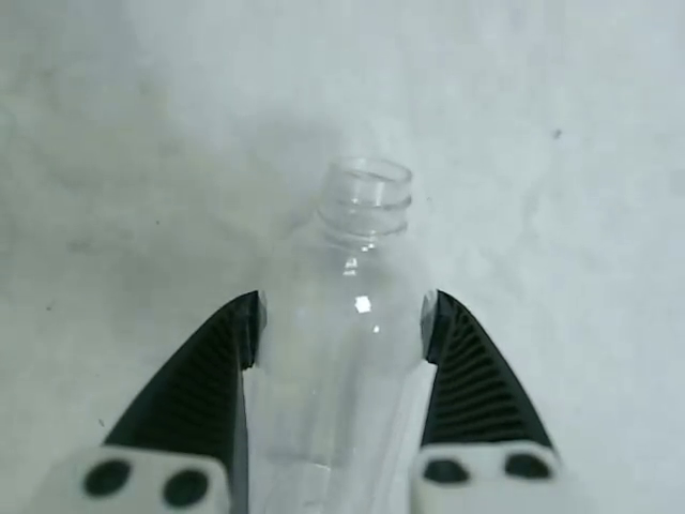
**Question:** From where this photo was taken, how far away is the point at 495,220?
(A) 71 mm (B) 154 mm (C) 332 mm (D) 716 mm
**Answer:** (B)

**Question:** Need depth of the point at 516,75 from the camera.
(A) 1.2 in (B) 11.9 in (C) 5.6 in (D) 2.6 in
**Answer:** (C)

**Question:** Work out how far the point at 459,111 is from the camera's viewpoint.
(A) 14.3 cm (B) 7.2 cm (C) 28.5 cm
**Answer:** (A)

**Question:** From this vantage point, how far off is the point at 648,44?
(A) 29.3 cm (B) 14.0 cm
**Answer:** (B)

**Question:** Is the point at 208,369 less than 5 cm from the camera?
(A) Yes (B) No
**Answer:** (B)

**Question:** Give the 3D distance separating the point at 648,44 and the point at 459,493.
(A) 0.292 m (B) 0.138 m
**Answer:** (B)

